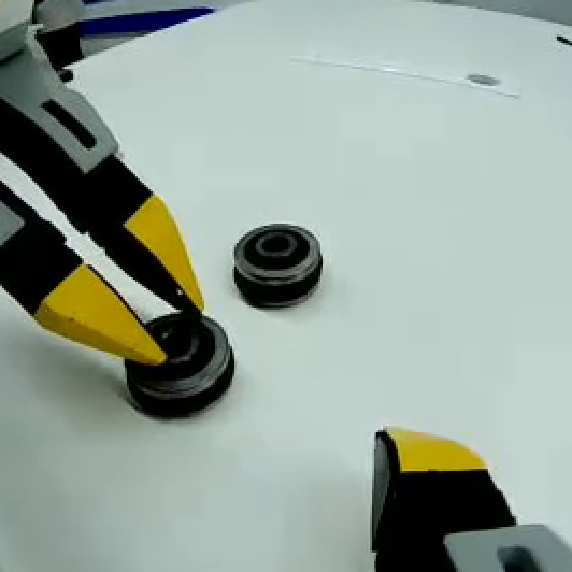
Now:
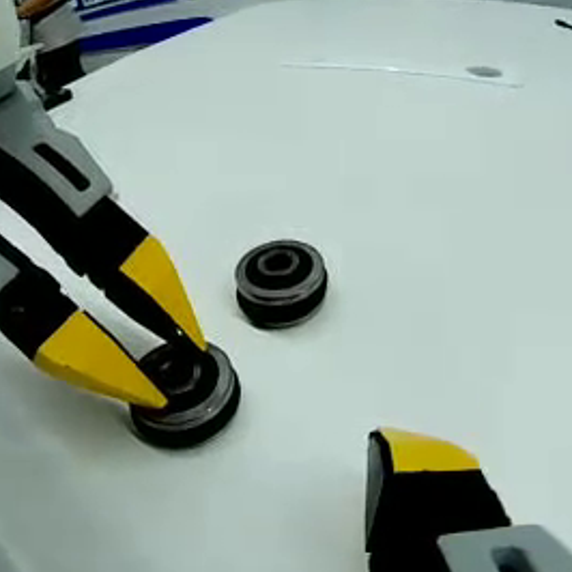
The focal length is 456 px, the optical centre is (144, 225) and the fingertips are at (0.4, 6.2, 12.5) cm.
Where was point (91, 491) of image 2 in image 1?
[81, 460]
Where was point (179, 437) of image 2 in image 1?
[173, 406]
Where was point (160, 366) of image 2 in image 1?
[161, 334]
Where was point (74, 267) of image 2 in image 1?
[77, 225]
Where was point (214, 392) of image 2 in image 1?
[209, 364]
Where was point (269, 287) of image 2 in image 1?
[266, 267]
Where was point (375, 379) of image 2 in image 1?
[369, 366]
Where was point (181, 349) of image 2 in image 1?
[181, 316]
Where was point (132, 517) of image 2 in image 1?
[122, 486]
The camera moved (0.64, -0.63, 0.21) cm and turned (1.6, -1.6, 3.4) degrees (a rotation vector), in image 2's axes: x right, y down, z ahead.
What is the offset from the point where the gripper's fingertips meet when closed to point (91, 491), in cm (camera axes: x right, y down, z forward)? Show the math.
In image 1: (81, 460)
Lens distortion: too large to triangulate
Estimated depth ≈ 15.0 cm
Right of the camera ≈ -2.0 cm
Down from the camera ≈ 10.0 cm
From the fingertips = (right, down, depth) - fingertips = (-2.0, 10.0, 15.0) - (0.4, 6.2, 12.5) = (-2.4, 3.8, 2.5) cm
Between the fingers? no
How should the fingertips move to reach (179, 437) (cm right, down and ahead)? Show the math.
In image 1: (173, 406)
Lens distortion: noticeable, but triangulation still works here
Corrected for the turn = (173, 406) rotated by (-1.6, 1.6, -3.4) degrees = (197, 419)
Disparity in x = 197 - 179 = 18 px
Pixels from centre = 197 - 144 = 53 px
Depth = (focal length × move right - pixels from centre × move ahead) / disparity = (456 × 0.64 - 53 × 0.21) / 18 = (291.84 - 11.13) / 18 = 280.71 / 18 = 15.6 cm
Right of the camera ≈ 1.3 cm
Down from the camera ≈ 7.9 cm
From the fingertips = (right, down, depth) - fingertips = (1.3, 7.9, 15.6) - (0.4, 6.2, 12.5) = (0.9, 1.7, 3.1) cm
Between the fingers? no
